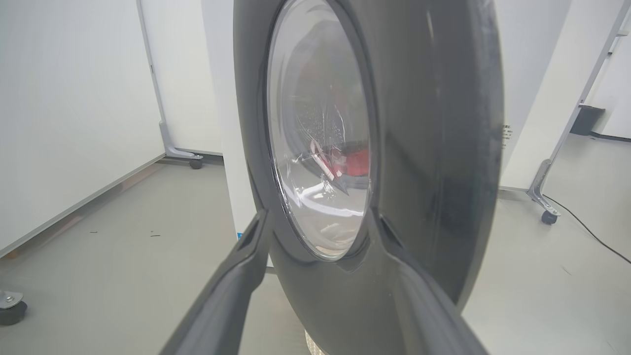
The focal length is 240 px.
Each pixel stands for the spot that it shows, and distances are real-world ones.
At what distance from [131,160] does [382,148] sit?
0.926 metres

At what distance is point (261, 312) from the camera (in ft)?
1.585

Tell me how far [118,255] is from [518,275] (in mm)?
995

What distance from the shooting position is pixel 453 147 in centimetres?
7.8

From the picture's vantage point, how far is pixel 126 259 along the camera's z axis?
54.9 cm

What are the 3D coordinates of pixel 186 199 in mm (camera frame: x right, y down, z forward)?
(-401, 91, 754)

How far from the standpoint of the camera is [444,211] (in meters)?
0.086

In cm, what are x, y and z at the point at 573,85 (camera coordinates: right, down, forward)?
(83.7, -27.5, 74.5)

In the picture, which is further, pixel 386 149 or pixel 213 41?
pixel 213 41

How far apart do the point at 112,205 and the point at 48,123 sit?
267mm

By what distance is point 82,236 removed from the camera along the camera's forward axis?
0.589 m

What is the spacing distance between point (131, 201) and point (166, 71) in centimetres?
42.5

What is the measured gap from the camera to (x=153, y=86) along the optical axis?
79.2cm

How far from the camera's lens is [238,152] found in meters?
0.423

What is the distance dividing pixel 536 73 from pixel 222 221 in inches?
28.53

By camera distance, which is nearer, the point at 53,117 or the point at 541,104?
the point at 53,117

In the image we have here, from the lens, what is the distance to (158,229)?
2.087ft

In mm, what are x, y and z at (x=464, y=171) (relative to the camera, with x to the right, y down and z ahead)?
(48, 1, 78)

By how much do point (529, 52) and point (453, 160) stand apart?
13.99 inches

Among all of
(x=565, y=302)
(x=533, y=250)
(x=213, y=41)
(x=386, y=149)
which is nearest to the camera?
(x=386, y=149)

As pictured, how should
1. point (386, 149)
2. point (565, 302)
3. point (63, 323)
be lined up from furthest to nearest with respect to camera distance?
point (565, 302) > point (63, 323) > point (386, 149)

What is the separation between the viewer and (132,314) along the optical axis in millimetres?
448
